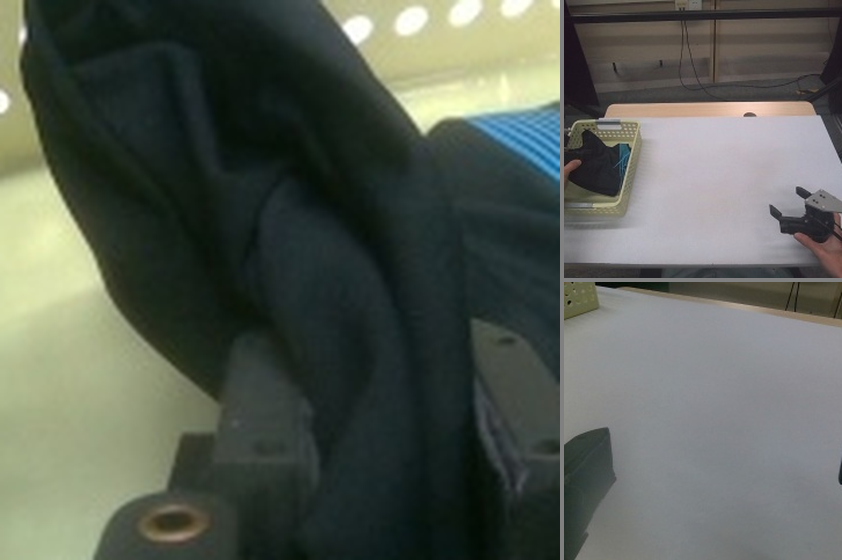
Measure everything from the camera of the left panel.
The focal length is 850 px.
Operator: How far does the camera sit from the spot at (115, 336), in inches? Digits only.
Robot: 7.7
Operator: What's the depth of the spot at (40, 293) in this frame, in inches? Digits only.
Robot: 7.9
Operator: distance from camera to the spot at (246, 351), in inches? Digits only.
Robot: 3.8
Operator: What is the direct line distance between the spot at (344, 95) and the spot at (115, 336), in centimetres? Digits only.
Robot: 11.6
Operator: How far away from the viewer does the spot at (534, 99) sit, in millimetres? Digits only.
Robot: 232
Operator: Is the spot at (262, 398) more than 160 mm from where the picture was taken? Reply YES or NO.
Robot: NO
